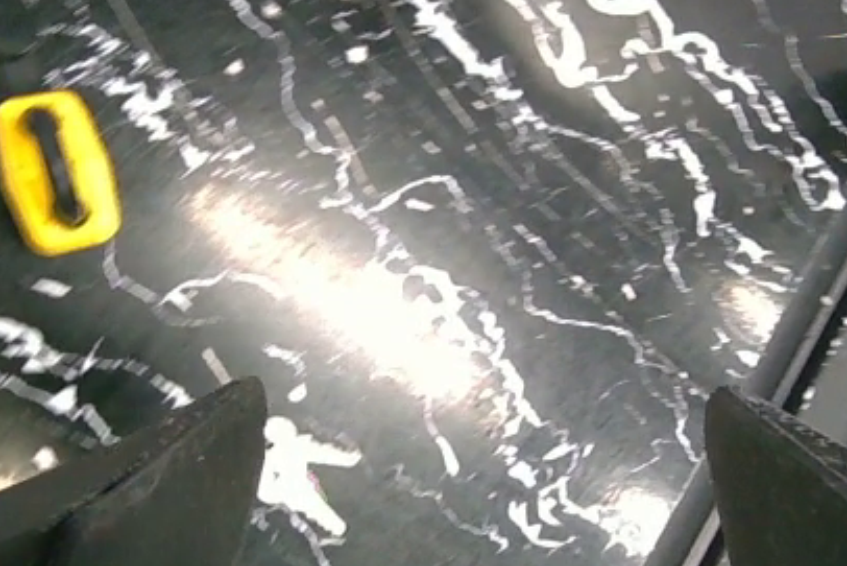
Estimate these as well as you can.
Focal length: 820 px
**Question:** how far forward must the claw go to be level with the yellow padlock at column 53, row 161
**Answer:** approximately 13 centimeters

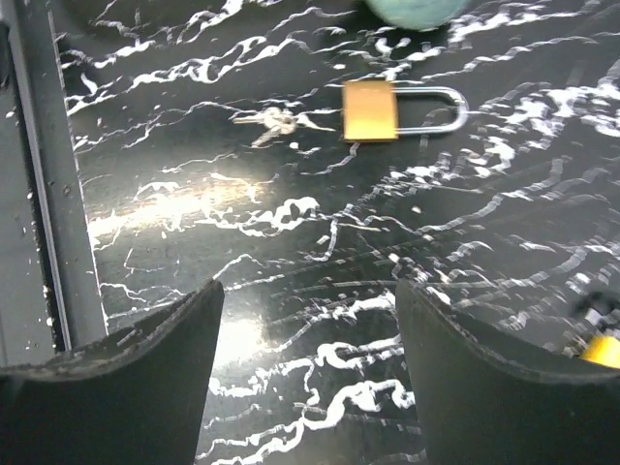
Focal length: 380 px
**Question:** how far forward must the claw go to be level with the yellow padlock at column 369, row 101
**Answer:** approximately 23 centimeters

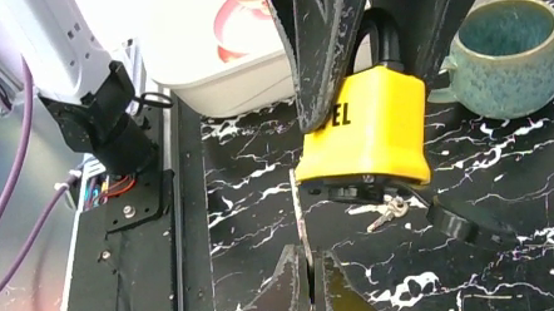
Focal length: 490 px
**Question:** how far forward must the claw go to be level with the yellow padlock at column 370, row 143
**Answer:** approximately 2 centimeters

